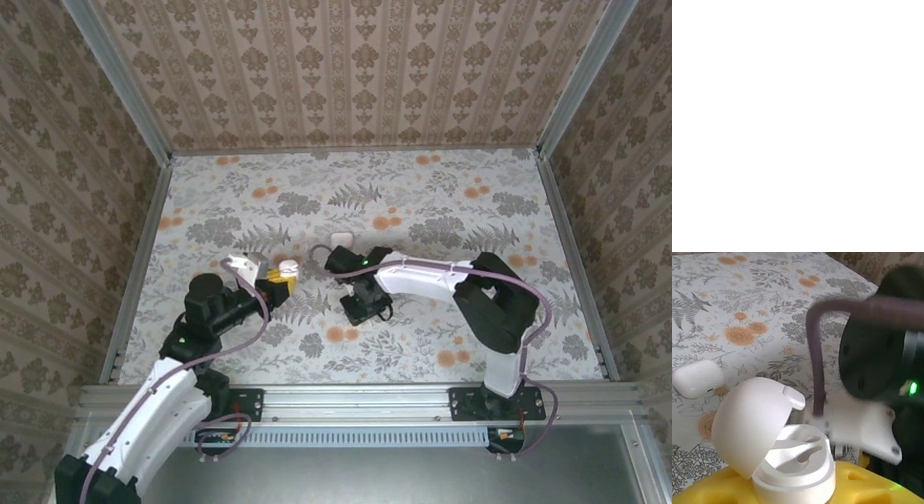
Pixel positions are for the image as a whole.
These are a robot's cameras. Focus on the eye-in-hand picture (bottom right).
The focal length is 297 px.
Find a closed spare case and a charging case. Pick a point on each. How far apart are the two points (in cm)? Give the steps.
Closed spare case: pixel (695, 379), depth: about 33.9 cm
Charging case: pixel (794, 483), depth: about 6.5 cm
Difference across the image: about 10.9 cm
Depth difference = 33.9 - 6.5 = 27.4 cm
Total distance = sqrt(difference across the image^2 + depth difference^2) = sqrt(10.9^2 + 27.4^2) = 29.5 cm
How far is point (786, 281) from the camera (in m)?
0.65
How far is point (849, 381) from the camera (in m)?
0.17
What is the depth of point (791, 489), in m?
0.06
